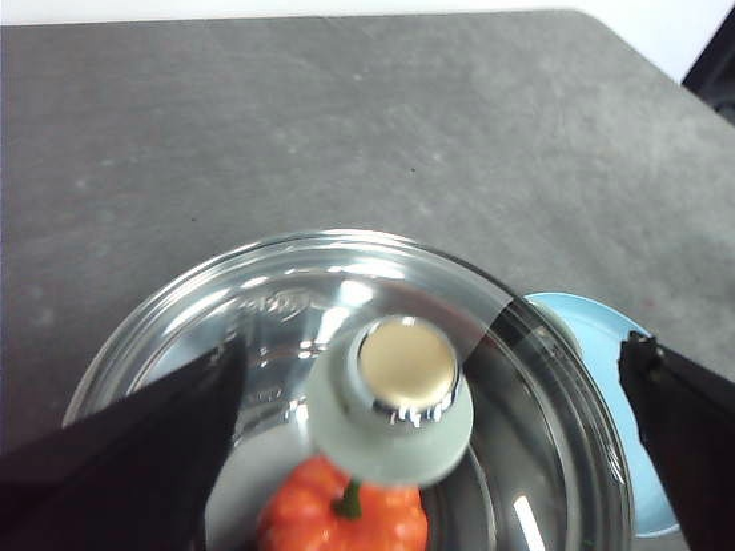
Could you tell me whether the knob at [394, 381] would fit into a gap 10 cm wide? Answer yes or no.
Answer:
yes
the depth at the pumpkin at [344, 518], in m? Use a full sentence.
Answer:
From the lens, the pumpkin at [344, 518] is about 0.285 m away.
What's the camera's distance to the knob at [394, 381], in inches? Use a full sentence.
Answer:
Along the camera's viewing axis, the knob at [394, 381] is 8.9 in out.
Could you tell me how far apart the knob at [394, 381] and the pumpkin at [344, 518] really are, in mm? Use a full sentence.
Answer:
A straight line from the knob at [394, 381] to the pumpkin at [344, 518] would be 103 mm long.
